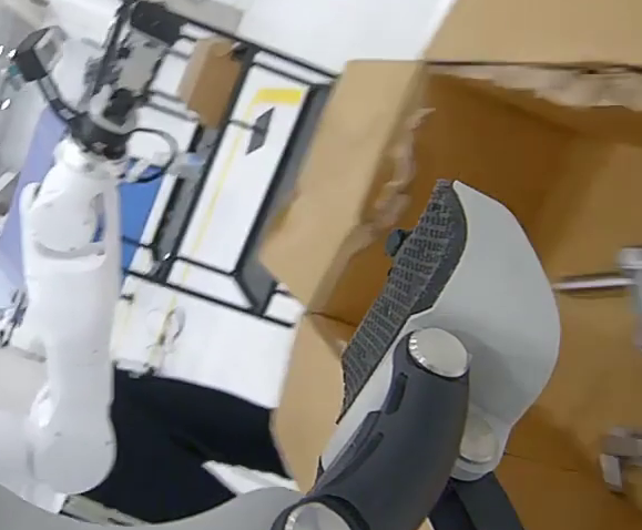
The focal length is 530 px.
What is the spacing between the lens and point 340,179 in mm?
513

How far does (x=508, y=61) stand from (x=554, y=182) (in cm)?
19.4

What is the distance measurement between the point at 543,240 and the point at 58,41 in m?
0.48

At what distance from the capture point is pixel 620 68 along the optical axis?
303 mm

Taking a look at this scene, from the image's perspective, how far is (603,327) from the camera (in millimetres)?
467

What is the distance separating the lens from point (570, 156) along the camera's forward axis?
1.710ft

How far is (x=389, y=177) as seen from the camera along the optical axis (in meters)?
0.47

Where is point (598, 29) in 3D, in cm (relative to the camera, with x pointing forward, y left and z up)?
(30.8, -14.3, 12.2)

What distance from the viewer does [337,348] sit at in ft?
1.51

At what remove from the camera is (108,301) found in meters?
0.62

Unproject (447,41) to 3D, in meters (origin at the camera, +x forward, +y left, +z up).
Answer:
(0.422, -0.094, 0.166)

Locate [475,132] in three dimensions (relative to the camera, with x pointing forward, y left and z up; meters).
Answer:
(0.484, -0.123, 0.108)

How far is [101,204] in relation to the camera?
541mm

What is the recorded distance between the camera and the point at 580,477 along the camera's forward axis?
0.45 meters
